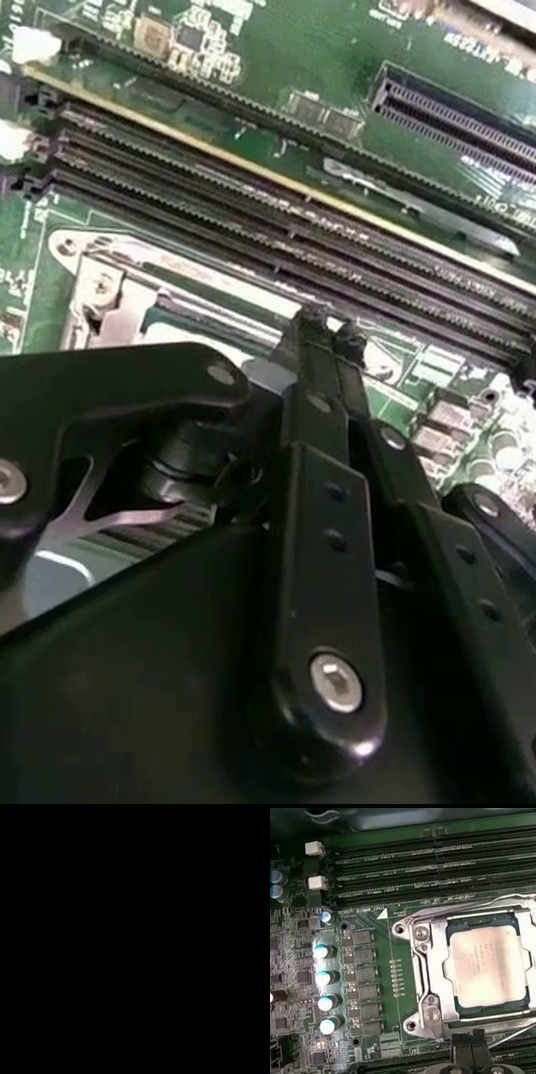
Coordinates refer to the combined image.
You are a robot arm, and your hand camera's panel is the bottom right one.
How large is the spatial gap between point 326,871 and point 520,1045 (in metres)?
0.147

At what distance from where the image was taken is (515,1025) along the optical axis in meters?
0.185

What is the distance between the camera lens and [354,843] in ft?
0.670

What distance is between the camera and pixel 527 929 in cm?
18.3

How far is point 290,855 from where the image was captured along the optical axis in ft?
0.681

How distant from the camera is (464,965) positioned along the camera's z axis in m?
0.184

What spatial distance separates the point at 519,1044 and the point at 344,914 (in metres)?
0.126

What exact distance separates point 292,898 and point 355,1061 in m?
0.101

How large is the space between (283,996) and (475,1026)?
0.110 m

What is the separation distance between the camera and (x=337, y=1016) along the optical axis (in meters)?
0.198

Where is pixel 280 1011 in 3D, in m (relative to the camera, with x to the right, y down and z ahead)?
(-0.069, 0.040, 0.201)

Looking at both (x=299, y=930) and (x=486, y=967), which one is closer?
(x=486, y=967)

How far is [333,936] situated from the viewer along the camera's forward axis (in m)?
0.201

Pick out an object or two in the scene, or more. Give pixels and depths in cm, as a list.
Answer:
- cpu cover (421, 965): 19.1 cm

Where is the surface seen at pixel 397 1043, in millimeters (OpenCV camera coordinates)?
(-3, 58, 193)

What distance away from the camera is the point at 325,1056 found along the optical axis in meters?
0.197
